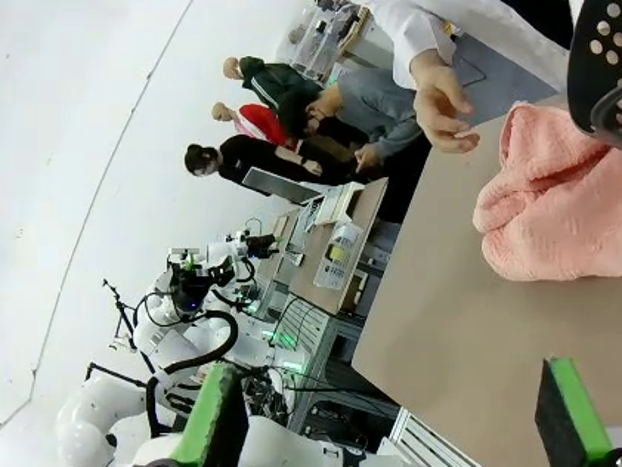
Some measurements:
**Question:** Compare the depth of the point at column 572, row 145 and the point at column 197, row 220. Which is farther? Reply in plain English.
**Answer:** Checking the point at column 572, row 145 against the point at column 197, row 220, the farther from the camera turns out to be the point at column 197, row 220.

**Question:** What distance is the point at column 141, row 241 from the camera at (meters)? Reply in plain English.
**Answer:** The distance between the lens and the point at column 141, row 241 is 3.76 m.

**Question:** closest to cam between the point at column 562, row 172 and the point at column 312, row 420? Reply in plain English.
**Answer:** Between the point at column 562, row 172 and the point at column 312, row 420, the one closer to the camera is the point at column 562, row 172.

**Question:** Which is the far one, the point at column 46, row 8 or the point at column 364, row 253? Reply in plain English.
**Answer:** Out of the point at column 46, row 8 and the point at column 364, row 253, the one further from the camera is the point at column 46, row 8.

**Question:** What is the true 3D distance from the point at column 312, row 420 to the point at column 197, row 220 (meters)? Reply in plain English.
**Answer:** The distance from the point at column 312, row 420 to the point at column 197, row 220 is 1.95 m.

